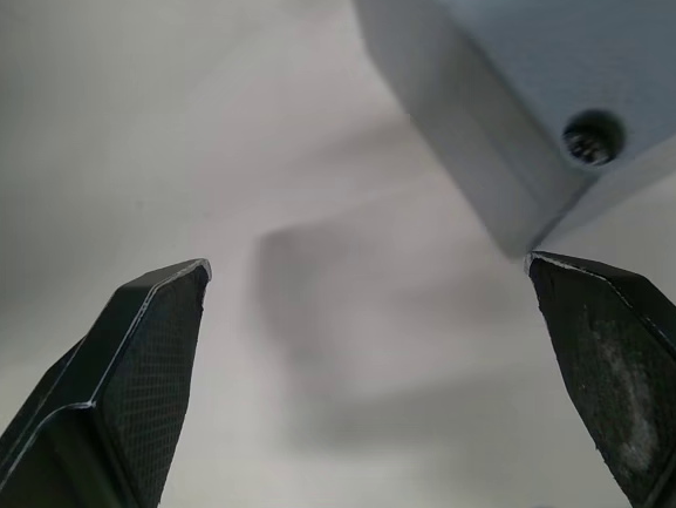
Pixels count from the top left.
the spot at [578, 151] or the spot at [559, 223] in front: The spot at [578, 151]
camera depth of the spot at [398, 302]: 4.9 inches
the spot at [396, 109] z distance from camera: 5.5 inches
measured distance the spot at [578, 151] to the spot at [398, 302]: 2.4 inches
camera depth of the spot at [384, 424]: 4.6 inches
